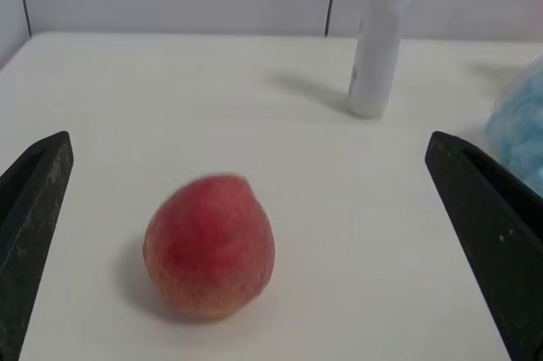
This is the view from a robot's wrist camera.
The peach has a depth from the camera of twenty-four centimetres.
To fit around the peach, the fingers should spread seven centimetres.
